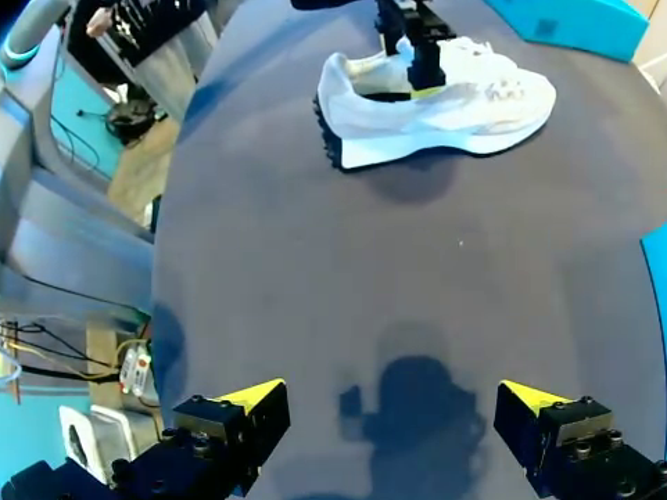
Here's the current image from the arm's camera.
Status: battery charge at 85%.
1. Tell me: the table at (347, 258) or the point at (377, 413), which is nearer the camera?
That's the point at (377, 413).
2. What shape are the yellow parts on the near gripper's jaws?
Roughly triangular.
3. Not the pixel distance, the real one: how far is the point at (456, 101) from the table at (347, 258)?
~7.5 inches
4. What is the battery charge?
85%.
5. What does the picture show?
A white shoe sits on a grey surface with a black gripper reaching into it, while the open jaws of another gripper appear in the foreground.
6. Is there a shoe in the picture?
Yes, there is a shoe on the table.
